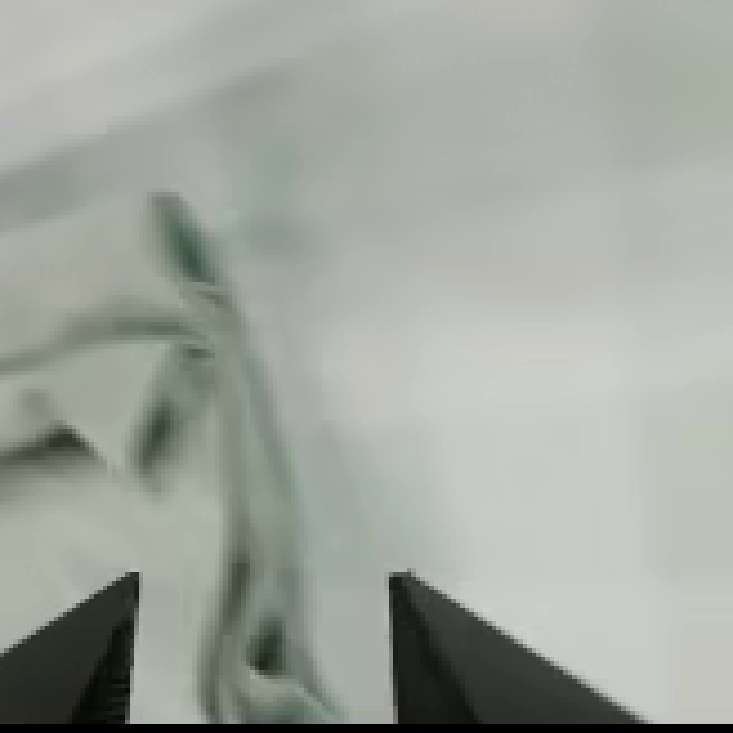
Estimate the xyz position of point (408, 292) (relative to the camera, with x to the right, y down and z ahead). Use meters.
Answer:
(0.009, -0.015, 0.216)

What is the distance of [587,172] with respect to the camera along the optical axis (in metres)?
0.192

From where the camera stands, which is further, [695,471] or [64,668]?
[695,471]

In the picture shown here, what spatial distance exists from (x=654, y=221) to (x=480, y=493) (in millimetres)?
68

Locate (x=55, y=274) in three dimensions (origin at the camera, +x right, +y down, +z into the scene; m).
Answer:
(-0.078, -0.023, 0.253)

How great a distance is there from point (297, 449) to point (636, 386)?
8.1cm

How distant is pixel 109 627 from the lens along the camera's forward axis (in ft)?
0.528

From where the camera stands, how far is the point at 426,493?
0.229 metres

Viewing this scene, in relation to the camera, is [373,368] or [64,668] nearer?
[64,668]

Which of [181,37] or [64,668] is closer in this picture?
[64,668]

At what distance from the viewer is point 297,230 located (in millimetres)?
224

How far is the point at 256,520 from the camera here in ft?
0.811

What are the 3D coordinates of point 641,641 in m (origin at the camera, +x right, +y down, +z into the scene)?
(0.056, 0.057, 0.216)

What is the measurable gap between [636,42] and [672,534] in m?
0.091

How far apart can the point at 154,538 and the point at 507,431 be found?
0.321 ft

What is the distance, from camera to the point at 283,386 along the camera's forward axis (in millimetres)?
238

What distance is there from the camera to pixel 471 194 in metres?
0.203

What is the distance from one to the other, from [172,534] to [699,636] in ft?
0.405

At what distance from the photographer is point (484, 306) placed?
0.684ft

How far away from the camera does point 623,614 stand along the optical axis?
21.6 centimetres

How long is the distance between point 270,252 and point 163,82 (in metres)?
0.045
